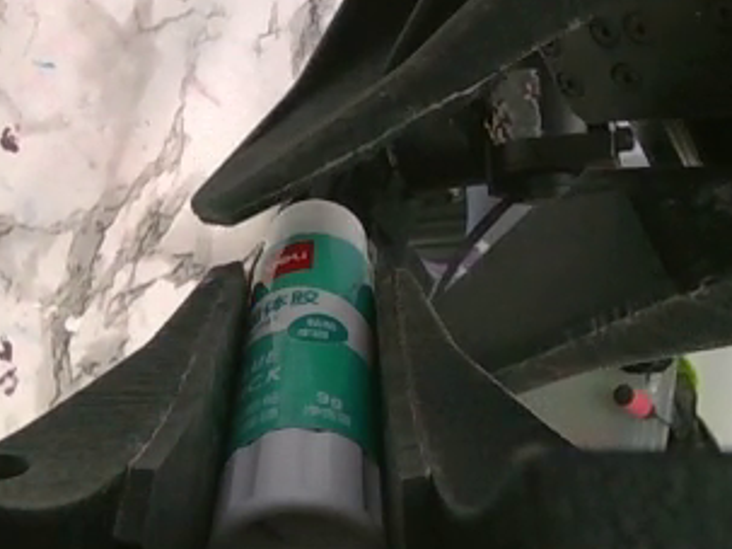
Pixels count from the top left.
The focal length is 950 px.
From the lens, pixel x=677, y=199 is about 16 cm away.
From where the picture was taken, pixel x=138, y=182 is about 41 cm away.
Depth-wise, of pixel x=423, y=446 and pixel x=583, y=134, the nearer is pixel x=423, y=446.
From the viewpoint of this photo, pixel x=361, y=189 is 54 cm away.
Pixel x=97, y=431 has a depth from the camera of 8 cm.
Taking depth into account, pixel x=361, y=189 and pixel x=97, y=431 are 46 cm apart.
The distance between the lens and pixel x=117, y=463 is 8 cm.
Going straight from pixel x=423, y=446 to pixel x=677, y=199 covers 10 cm.
